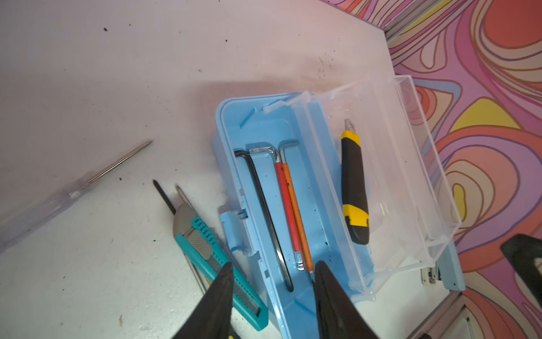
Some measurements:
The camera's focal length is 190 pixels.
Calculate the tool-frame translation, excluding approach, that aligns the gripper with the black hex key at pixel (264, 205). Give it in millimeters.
9 millimeters to the left, 80 millimeters down
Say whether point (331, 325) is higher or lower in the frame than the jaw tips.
lower
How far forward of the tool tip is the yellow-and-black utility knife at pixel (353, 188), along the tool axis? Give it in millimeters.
144 millimeters
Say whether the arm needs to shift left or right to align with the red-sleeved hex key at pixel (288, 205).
right
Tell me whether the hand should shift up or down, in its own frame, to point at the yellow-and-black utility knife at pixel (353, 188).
down
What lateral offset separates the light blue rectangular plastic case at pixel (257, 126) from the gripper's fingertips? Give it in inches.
0.8 inches to the left
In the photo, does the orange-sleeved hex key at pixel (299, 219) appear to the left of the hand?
nope
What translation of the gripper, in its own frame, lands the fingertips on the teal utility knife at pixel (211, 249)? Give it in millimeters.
66 millimeters to the left, 81 millimeters down, 87 millimeters forward
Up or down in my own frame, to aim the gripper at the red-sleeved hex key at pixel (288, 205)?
down
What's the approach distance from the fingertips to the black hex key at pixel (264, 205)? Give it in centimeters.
15.7 centimeters
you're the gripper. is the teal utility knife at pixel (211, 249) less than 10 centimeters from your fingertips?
nope
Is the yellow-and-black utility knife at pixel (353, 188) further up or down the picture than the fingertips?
up
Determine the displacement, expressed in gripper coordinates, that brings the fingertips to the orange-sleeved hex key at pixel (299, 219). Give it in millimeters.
44 millimeters to the right, 111 millimeters down, 164 millimeters forward
